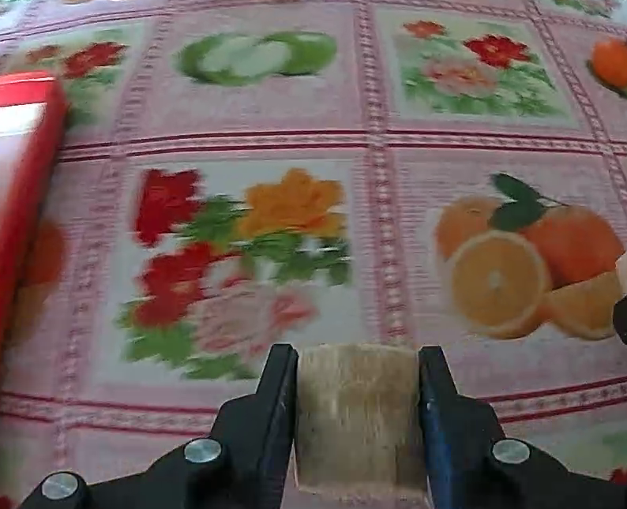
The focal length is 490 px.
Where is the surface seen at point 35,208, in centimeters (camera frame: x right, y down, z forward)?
(-12.1, -1.8, 18.7)

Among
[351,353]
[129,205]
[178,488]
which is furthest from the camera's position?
[129,205]

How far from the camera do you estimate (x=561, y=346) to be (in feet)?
0.540

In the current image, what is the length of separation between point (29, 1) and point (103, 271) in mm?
275

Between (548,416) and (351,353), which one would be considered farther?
(548,416)

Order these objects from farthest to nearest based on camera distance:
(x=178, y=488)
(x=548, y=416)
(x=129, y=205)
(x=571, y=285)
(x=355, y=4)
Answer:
(x=355, y=4)
(x=129, y=205)
(x=571, y=285)
(x=548, y=416)
(x=178, y=488)

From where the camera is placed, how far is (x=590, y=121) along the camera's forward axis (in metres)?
0.223

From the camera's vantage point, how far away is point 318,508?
14.0cm

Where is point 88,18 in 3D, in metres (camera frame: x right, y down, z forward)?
(-0.155, -0.156, 0.276)

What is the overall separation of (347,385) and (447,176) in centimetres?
12.8

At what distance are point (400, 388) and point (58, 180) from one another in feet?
0.605

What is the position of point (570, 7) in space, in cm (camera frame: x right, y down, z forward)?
(18.4, -17.9, 28.4)

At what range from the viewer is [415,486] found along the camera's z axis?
0.322 ft

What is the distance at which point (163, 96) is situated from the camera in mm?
230

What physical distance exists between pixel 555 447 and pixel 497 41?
22.8 centimetres

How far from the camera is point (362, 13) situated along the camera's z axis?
0.265m

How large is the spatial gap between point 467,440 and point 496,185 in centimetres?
14.6

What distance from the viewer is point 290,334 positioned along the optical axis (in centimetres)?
17.0

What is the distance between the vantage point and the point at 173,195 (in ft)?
0.657

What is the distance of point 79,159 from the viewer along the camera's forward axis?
8.38 inches

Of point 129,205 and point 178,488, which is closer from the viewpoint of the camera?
point 178,488

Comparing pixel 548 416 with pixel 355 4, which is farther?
pixel 355 4

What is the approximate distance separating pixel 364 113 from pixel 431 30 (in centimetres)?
8.7
